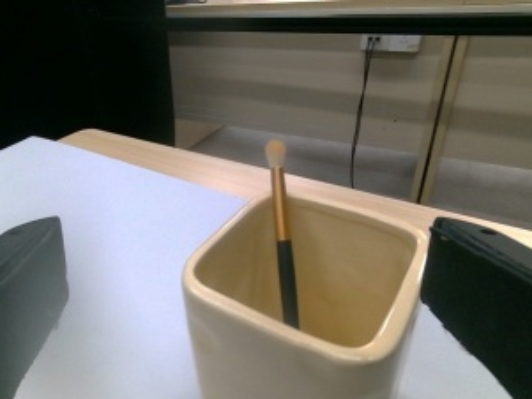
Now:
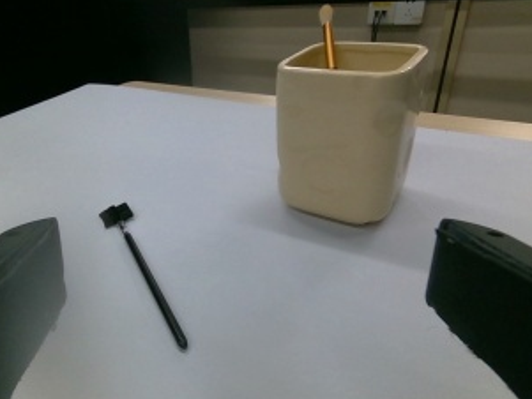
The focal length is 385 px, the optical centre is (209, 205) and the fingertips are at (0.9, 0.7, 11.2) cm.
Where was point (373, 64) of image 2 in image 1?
[346, 240]
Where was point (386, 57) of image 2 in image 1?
[364, 231]
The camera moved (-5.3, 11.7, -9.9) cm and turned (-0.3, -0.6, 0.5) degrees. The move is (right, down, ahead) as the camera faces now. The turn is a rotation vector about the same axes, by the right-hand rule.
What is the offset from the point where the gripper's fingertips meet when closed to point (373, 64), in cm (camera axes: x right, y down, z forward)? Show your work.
Same point in image 1: (346, 240)
Lens distortion: small
With the camera's turn undone = (346, 240) rotated by (0.3, 0.6, -0.5) degrees = (351, 237)
Shift in y = 237 - 64 = 173 px
Pixels from centre = 237 - 205 = 32 px
Depth = (focal length * move down - pixels from centre * move ahead) / shift = (385 * 11.7 - 32 * (-9.9)) / 173 = (4504.5 - (-316.8)) / 173 = 4821.3 / 173 = 27.9 cm
Right of the camera = (x - centre x) * depth / focal length = (373 - 209) * 27.9 / 385 = 11.9 cm
Down from the camera = (y - centre y) * depth / focal length = (64 - 205) * 27.9 / 385 = -10.2 cm
Offset = (right, down, depth) - fingertips = (11.9, -10.2, 27.9) - (0.9, 0.7, 11.2) = (11.0, -10.9, 16.7) cm
If I closed now, would that point be between the fingertips? no
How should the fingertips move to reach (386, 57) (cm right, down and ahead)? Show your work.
Same point in image 1: (364, 231)
Lens distortion: small
With the camera's turn undone = (364, 231) rotated by (0.3, 0.6, -0.5) degrees = (369, 228)
Shift in y = 228 - 57 = 171 px
Pixels from centre = 228 - 205 = 23 px
Depth = (focal length * move down - pixels from centre * move ahead) / shift = (385 * 11.7 - 23 * (-9.9)) / 171 = (4504.5 - (-227.7)) / 171 = 4732.2 / 171 = 27.7 cm
Right of the camera: about 12.8 cm
Down from the camera: about -10.8 cm
Offset = (right, down, depth) - fingertips = (12.8, -10.8, 27.7) - (0.9, 0.7, 11.2) = (11.9, -11.5, 16.5) cm
If I closed now, would that point be between the fingertips? no
